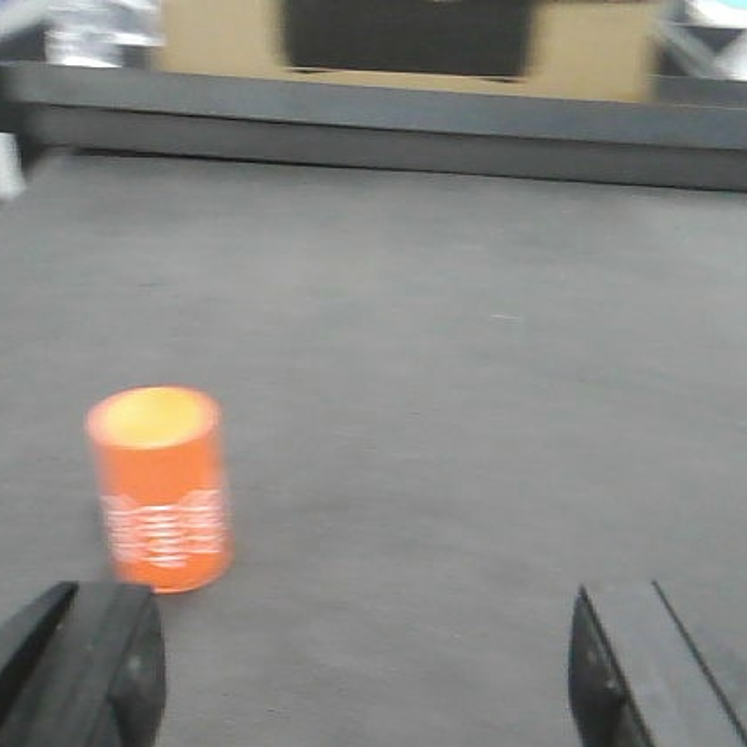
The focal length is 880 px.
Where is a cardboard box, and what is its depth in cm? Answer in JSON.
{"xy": [531, 48], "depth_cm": 81.2}
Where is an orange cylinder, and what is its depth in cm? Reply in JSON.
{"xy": [154, 434], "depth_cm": 35.0}
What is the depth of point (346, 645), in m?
0.363
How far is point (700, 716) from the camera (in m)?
0.085
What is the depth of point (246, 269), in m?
0.658
